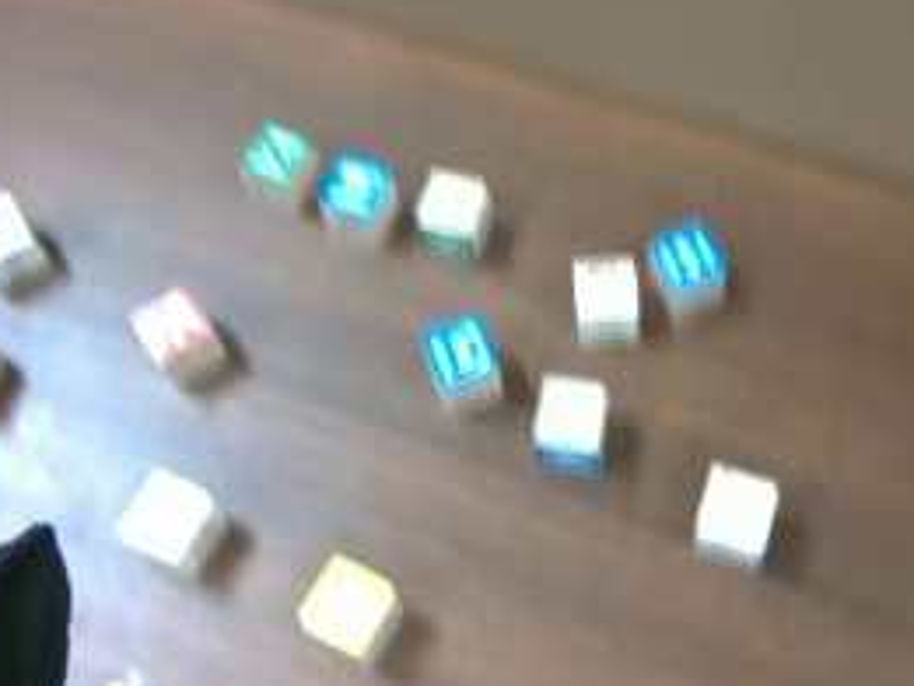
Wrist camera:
If the arm slides the cream cube @ (607, 288) to the right in the image, does that move it toward or away from the green-faced cube @ (453, 204)?
away from
Which of the green-faced cube @ (453, 204) or the yellow cube @ (351, 610) survives longer if the picture is cropped upward from its bottom?
the green-faced cube
Laying a cloth over one half of the frame, left or right, which half leaves the cream cube @ (607, 288) covered?
right
